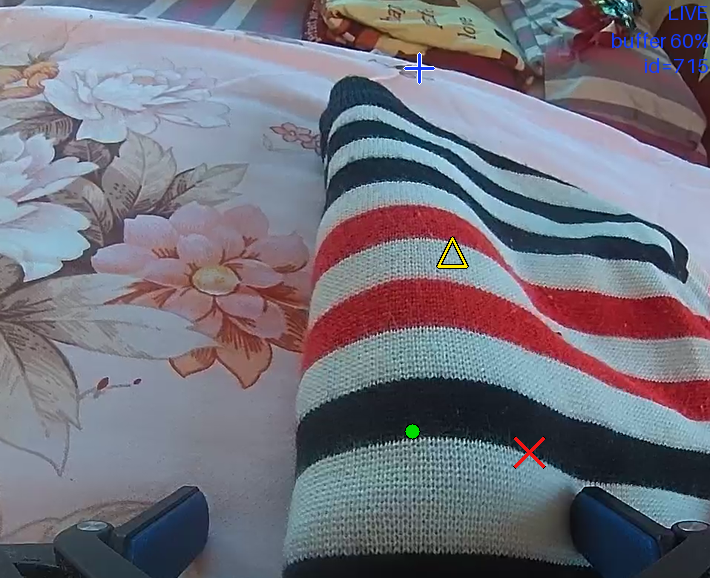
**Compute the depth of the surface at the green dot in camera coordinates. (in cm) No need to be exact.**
12 cm

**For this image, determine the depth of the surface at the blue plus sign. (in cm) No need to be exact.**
41 cm

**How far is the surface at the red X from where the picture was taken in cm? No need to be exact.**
12 cm

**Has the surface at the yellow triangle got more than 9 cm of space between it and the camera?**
Yes

